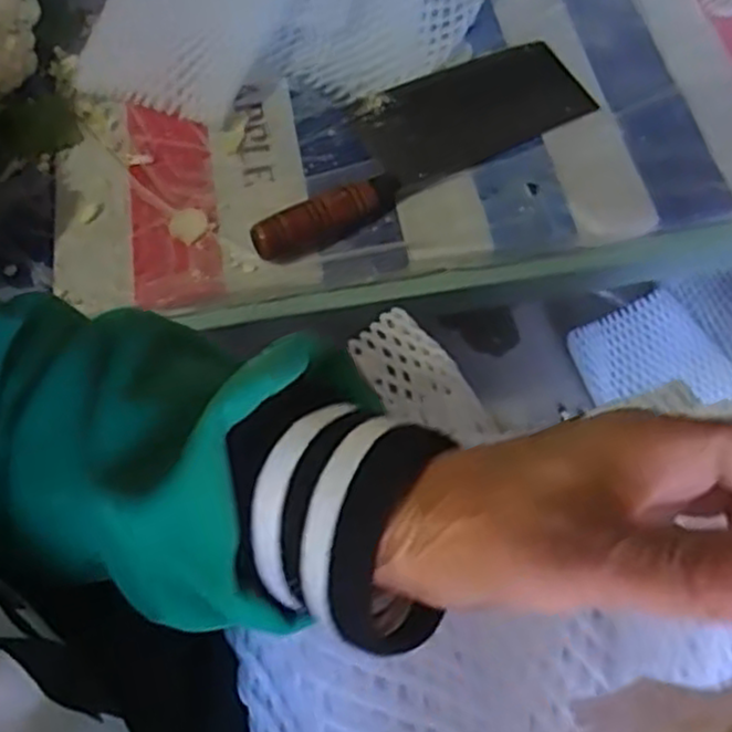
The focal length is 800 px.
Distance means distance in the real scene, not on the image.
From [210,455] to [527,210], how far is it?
14.76 inches

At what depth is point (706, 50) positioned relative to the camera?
632 mm

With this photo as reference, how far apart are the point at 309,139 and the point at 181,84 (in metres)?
0.10

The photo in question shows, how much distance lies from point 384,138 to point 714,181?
0.778 ft

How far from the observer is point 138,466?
0.820 feet

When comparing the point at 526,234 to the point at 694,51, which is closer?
the point at 526,234

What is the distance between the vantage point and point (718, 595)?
18.1 centimetres

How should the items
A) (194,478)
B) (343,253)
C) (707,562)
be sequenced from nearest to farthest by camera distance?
(707,562)
(194,478)
(343,253)

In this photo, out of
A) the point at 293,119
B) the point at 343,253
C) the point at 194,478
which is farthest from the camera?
the point at 293,119

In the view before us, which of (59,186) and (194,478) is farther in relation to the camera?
(59,186)

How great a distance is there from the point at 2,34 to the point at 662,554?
1.838ft

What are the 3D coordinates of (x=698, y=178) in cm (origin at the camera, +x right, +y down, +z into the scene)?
(23.6, -13.5, 57.3)

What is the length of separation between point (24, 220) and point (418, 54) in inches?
12.40

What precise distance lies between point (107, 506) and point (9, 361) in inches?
2.91

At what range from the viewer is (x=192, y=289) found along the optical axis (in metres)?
0.52

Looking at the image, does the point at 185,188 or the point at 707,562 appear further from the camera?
the point at 185,188

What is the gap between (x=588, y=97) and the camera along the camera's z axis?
0.61m

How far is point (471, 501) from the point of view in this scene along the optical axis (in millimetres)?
221

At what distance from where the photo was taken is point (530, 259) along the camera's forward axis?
0.55 metres

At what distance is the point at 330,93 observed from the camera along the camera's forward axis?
59.3 centimetres

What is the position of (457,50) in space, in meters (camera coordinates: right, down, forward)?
(0.071, -0.248, 0.614)

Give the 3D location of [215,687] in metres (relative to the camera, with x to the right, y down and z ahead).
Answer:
(-0.063, 0.131, 0.335)

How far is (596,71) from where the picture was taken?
61.7 centimetres
